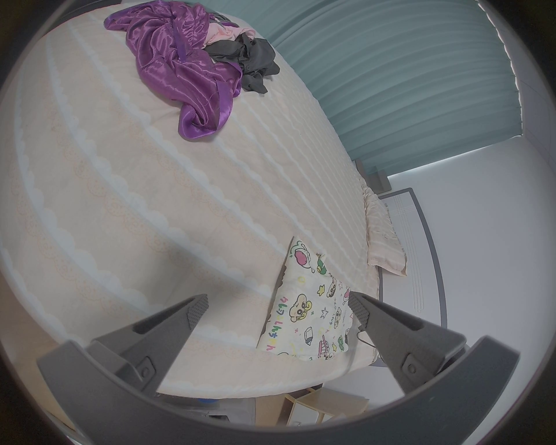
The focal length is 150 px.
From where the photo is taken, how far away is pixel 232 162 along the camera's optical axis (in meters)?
0.223

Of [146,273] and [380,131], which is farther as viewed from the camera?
[380,131]

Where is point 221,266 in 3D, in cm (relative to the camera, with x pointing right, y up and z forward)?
(-6.8, -5.4, 17.5)

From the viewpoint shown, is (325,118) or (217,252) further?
(325,118)

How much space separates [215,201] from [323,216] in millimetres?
311

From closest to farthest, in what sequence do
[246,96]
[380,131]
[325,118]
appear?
[246,96]
[325,118]
[380,131]

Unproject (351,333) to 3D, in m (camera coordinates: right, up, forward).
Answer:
(0.239, -0.359, 0.388)

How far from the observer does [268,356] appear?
180 millimetres

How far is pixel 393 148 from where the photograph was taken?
4.018 feet

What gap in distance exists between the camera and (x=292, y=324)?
0.198 meters

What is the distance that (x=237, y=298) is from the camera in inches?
6.99

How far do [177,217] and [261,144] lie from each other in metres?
0.220

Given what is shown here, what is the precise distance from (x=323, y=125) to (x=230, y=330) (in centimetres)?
99.1

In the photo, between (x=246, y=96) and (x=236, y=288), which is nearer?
(x=236, y=288)

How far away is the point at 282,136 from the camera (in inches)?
14.10

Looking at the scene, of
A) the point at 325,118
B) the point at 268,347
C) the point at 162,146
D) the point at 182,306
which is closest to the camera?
the point at 182,306

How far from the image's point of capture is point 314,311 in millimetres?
233

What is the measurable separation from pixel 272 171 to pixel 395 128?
1.576 m

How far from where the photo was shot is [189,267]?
0.477 ft

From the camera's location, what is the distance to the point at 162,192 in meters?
0.140

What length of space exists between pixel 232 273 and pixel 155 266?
91 millimetres

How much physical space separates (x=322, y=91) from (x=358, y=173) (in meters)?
0.805

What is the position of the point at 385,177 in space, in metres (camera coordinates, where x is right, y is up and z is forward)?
(1.218, 0.511, 1.428)
